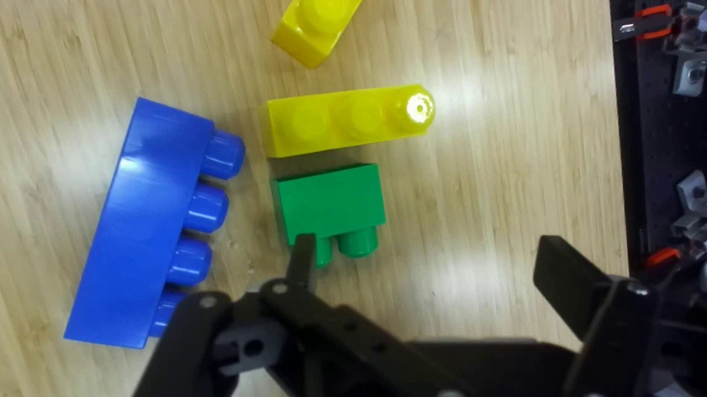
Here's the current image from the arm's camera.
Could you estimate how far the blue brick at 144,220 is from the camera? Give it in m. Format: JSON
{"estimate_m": 0.21}
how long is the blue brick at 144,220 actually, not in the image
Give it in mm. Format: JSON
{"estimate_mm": 127}
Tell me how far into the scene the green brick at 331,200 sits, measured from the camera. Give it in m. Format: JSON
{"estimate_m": 0.23}
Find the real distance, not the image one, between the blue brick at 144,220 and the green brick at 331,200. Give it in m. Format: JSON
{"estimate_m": 0.10}
